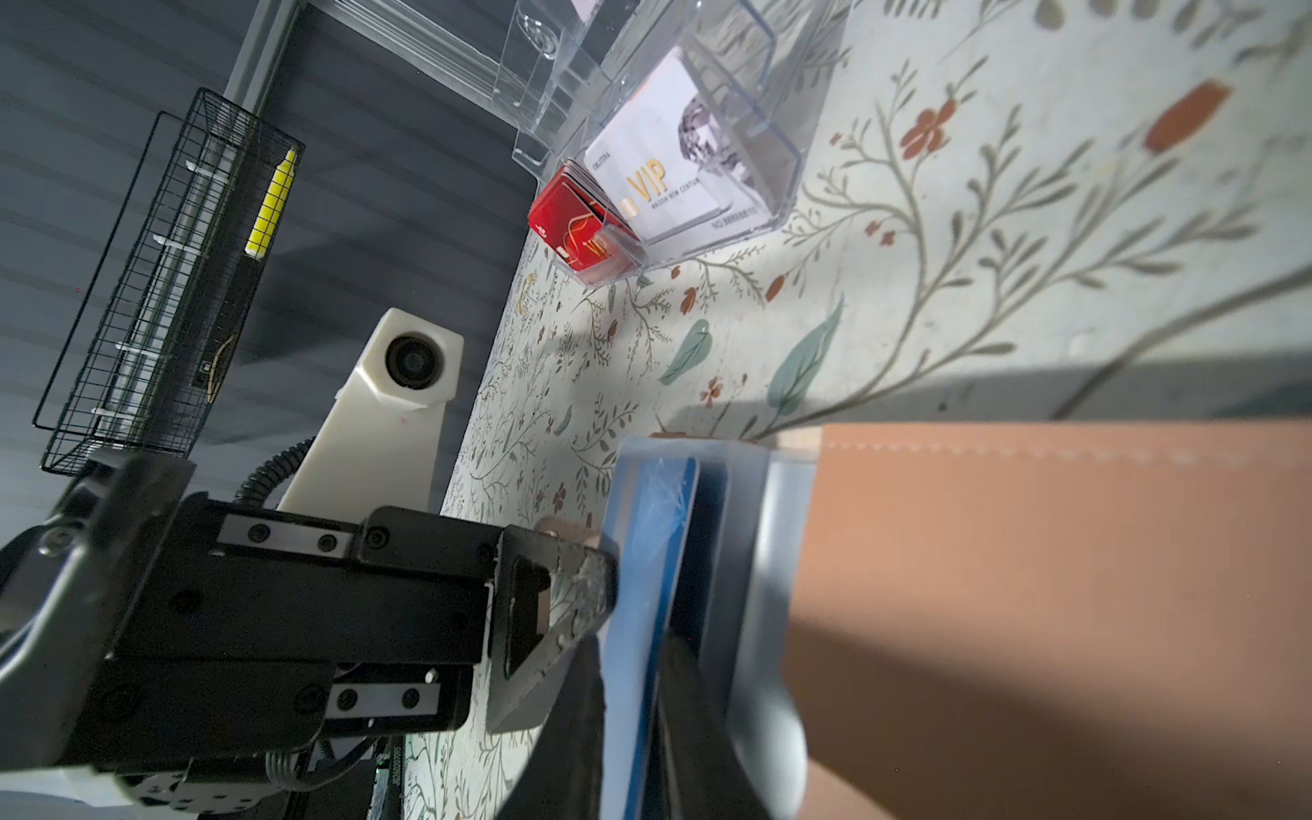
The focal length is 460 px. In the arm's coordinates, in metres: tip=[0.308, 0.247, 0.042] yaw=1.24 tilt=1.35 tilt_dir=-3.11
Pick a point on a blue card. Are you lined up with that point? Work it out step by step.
Blue card: at (650, 568)
Spot straight below the gripper: (722, 675)
Gap right in the picture ≈ -0.002 m
Gap up in the picture ≈ 0.021 m
Picture right, in the arm's axes = (cos(yaw), sin(yaw)) = (cos(1.24), sin(1.24)) = (0.325, 0.946)
Picture up, in the arm's axes = (-sin(yaw), cos(yaw)) = (-0.946, 0.325)
Move = gap right × picture right + gap up × picture up = -0.002 × (0.325, 0.946) + 0.021 × (-0.946, 0.325) = (-0.021, 0.005) m
Target = tip + move = (0.308, 0.247) + (-0.021, 0.005) = (0.287, 0.252) m
Length of the move = √((-0.021)² + 0.005²) = 0.022 m
Lined up (within 0.02 m)? 0.022 ≥ 0.02, so no
